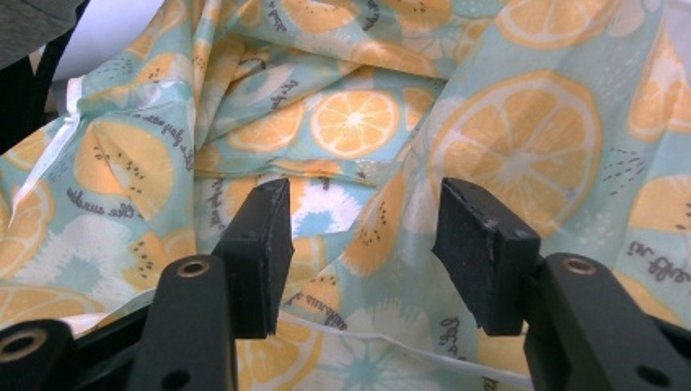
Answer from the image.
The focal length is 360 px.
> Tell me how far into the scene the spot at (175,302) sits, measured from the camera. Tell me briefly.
Approximately 6.0 cm.
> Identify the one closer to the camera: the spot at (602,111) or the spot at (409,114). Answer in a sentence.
The spot at (602,111) is in front.
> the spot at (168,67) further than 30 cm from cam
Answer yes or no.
No.
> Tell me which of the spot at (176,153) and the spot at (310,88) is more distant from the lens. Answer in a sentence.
I'd go with the spot at (310,88).
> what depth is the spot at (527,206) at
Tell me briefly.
Estimated at 12.0 cm.
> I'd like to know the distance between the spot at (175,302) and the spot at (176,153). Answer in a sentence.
That's roughly 12.5 cm.
